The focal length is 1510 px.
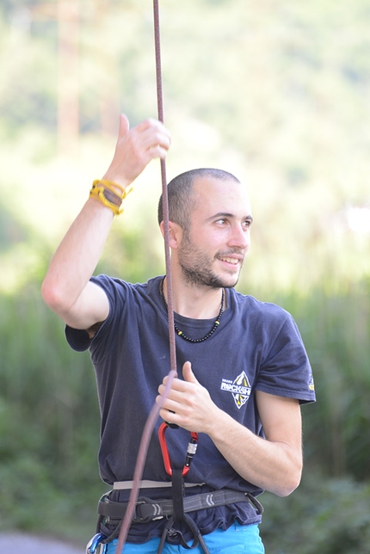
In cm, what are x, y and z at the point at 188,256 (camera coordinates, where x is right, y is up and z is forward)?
(1, 7, 530)

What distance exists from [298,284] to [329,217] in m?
2.71

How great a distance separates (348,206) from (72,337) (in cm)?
910

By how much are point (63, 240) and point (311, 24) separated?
4469 centimetres

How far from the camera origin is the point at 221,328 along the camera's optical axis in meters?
5.32

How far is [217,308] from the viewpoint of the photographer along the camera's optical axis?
17.9 feet

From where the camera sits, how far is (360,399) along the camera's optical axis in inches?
456

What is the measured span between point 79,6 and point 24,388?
101 ft

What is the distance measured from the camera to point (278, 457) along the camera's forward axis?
496cm

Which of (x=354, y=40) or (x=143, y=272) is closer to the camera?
(x=143, y=272)

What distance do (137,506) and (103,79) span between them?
41.9 m

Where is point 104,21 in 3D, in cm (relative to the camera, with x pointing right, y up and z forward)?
(-245, 777, 4594)

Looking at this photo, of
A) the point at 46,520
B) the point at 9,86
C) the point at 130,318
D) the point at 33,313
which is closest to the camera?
the point at 130,318

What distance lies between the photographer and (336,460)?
450 inches

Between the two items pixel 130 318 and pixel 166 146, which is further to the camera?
pixel 130 318

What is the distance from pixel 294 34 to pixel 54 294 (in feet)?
145

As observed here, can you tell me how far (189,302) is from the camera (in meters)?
5.42

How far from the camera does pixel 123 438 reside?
5082 millimetres

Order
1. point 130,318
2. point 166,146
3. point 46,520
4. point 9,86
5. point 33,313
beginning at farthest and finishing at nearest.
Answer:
point 9,86 → point 33,313 → point 46,520 → point 130,318 → point 166,146

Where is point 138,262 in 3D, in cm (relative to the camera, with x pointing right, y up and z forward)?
(-53, 16, 1709)

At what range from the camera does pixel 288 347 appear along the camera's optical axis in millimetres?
5285

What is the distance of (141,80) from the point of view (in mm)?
46656

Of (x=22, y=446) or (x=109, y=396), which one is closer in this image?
(x=109, y=396)
